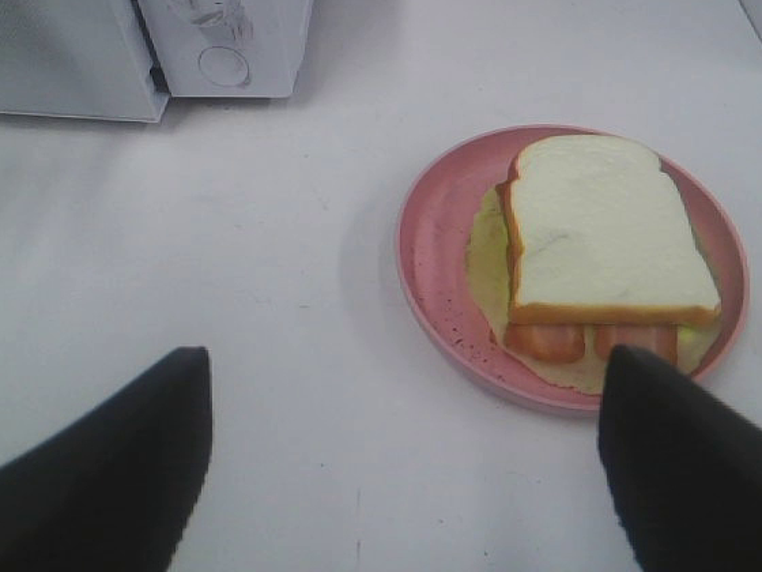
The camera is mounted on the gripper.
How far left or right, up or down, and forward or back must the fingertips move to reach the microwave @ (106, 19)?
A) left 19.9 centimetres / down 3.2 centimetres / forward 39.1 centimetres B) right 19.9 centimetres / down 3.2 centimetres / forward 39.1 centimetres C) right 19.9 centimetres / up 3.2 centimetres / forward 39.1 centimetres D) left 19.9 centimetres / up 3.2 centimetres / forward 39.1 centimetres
D)
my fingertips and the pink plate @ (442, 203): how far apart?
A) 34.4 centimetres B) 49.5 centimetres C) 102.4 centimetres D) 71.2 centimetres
A)
